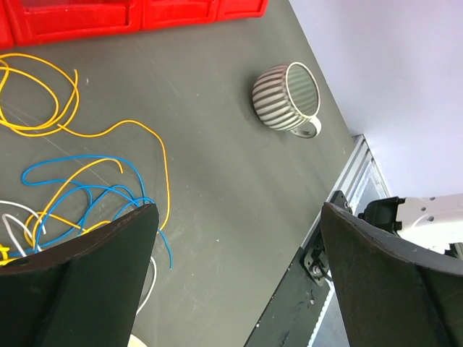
How far from the camera would you say the red bin at (39, 22) is? about 23.2 cm
What does the striped mug measure across? about 11.0 cm
What distance separates the striped mug from the camera? about 39.8 cm
